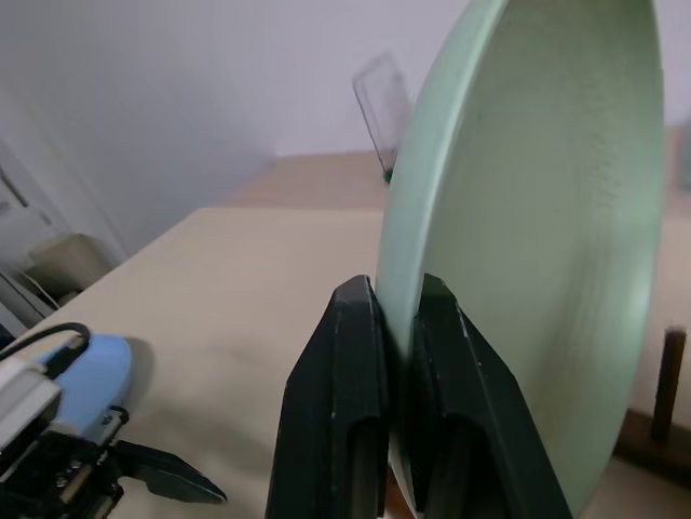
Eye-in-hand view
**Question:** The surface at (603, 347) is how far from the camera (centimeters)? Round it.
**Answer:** Approximately 19 cm

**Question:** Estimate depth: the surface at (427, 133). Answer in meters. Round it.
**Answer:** Approximately 0.07 m

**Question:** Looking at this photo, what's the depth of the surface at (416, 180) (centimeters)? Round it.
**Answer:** Approximately 7 cm

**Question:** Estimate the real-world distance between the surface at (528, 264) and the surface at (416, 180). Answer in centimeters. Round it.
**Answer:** Approximately 11 cm

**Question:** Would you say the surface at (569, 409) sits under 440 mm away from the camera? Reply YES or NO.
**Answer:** YES

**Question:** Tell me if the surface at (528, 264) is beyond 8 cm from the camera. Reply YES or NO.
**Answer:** YES

